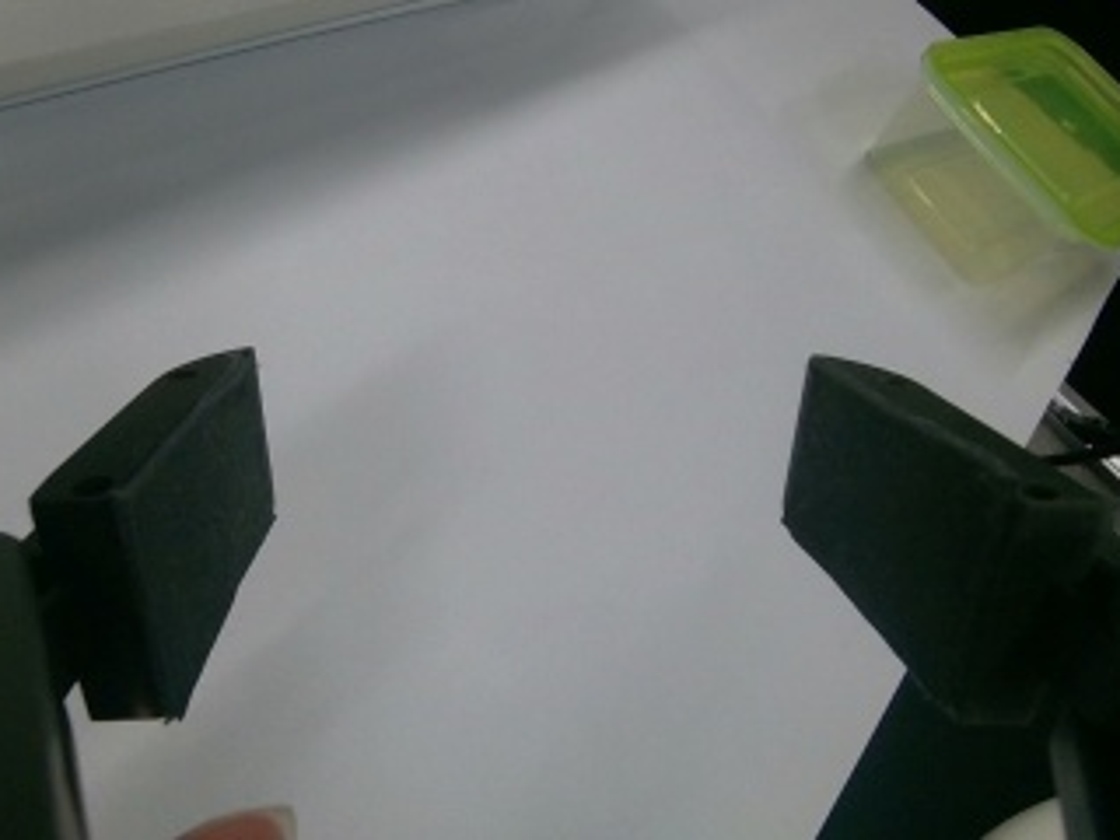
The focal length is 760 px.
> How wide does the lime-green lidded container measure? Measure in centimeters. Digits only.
10.2
